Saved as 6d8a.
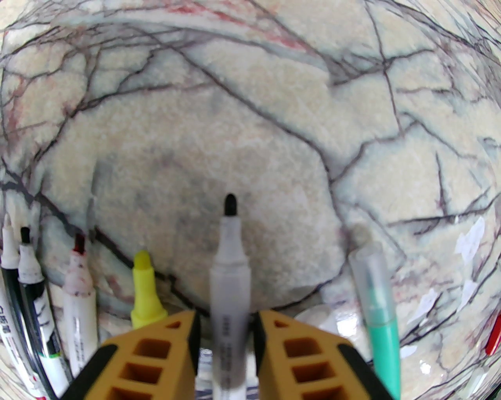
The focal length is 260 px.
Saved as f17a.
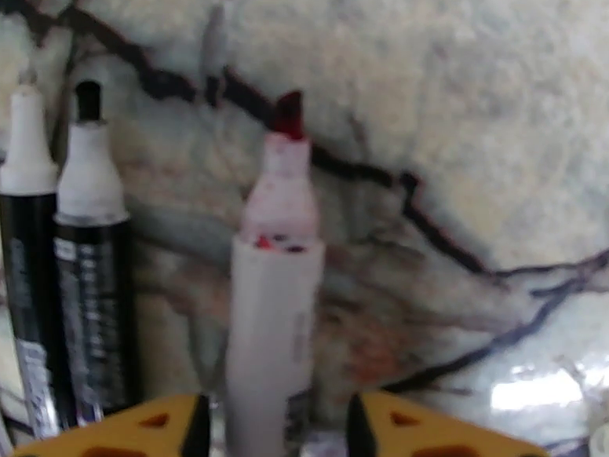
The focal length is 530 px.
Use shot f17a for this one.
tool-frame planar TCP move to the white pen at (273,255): right 0.4 cm and up 3.2 cm
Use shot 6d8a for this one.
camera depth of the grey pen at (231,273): 8.6 cm
